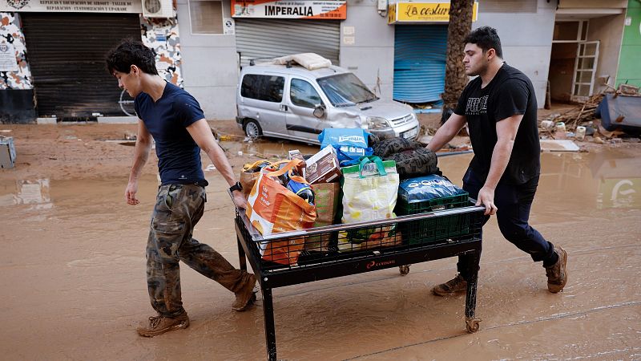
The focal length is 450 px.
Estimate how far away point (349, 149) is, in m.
3.020
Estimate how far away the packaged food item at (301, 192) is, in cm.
259.2
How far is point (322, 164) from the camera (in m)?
2.768
